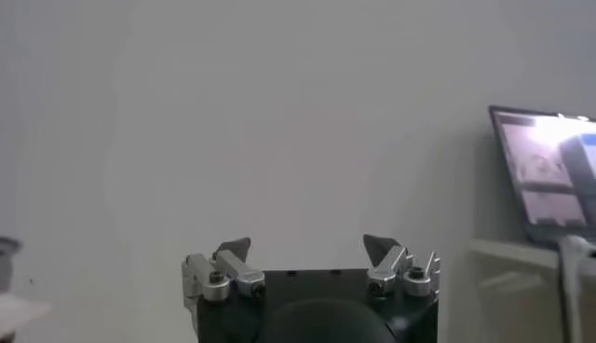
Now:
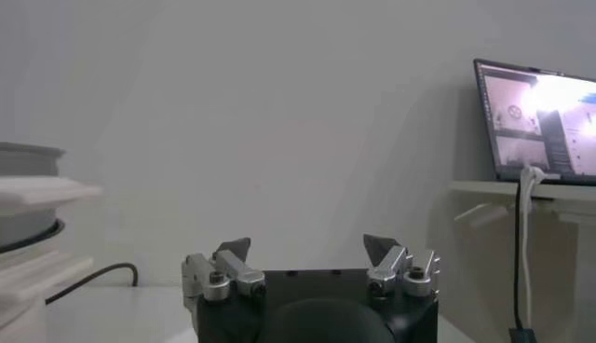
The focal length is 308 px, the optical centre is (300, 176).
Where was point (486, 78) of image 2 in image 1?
[504, 127]
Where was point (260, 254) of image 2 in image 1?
hidden
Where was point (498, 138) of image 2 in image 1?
[524, 193]
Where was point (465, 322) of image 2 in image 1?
out of view
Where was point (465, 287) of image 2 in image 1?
out of view
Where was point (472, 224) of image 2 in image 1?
[501, 290]
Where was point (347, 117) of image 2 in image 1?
[354, 172]
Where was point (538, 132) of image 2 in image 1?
[569, 184]
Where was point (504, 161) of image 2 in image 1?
[533, 219]
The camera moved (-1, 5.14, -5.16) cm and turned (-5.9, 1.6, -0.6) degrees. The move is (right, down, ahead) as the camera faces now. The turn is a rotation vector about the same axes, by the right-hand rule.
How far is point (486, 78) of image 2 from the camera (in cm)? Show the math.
Match in image 1: (504, 127)
Lens distortion: small
Without the rotation = (504, 127) rotated by (5.9, -1.6, 0.6) degrees = (497, 97)
Disparity in y = 97 - 78 = 19 px
Pixels from centre = 97 - 176 = -79 px
Depth = (focal length × move down - pixels from centre × move ahead) / disparity = (308 × 5.14 - (-79) × (-5.16)) / 19 = (1583.12 - 407.64) / 19 = 1175.48 / 19 = 61.9 cm
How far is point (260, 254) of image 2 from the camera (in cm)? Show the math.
Match in image 1: hidden, so can't triangulate
Depth by eye ≈ 58.0 cm
